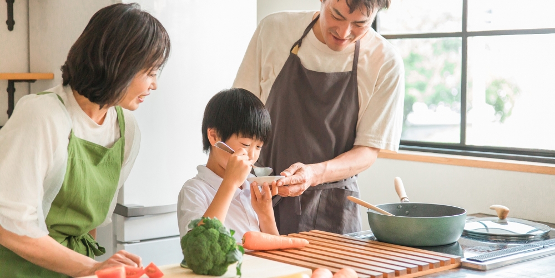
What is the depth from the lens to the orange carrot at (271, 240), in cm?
127.3
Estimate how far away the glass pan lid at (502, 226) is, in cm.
153.0
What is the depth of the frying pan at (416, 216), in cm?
133.4
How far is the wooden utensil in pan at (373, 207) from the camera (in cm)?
141.6
